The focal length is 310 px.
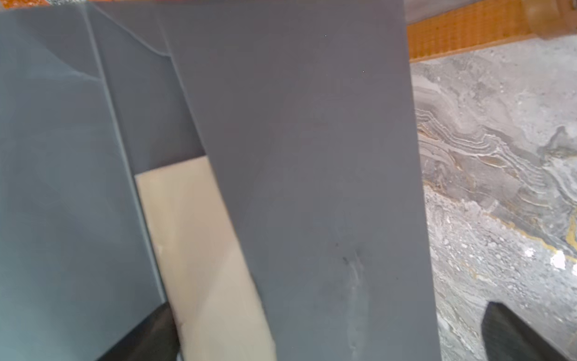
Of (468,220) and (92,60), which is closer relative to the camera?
(92,60)

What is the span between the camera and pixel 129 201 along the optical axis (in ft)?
0.309

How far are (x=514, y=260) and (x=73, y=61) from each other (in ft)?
0.766

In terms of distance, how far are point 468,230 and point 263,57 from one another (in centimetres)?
18.6

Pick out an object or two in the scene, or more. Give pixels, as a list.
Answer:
- envelope (316, 184)

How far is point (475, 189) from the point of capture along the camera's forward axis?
0.191 meters

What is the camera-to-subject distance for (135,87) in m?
0.091

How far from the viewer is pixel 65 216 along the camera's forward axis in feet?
0.307

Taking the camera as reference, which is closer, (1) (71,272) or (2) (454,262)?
(1) (71,272)

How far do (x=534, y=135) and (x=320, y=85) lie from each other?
0.127 meters

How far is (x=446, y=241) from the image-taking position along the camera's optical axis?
0.753 ft

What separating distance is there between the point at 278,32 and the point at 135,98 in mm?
45

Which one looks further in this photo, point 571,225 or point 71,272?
point 571,225

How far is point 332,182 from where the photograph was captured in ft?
0.353

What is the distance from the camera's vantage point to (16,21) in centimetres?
8.5

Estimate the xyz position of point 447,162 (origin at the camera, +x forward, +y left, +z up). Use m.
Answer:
(0.202, -0.110, 0.011)

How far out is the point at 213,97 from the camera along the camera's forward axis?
3.72 inches

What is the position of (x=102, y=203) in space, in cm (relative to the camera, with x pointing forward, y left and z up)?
(9.4, 5.0, -0.5)
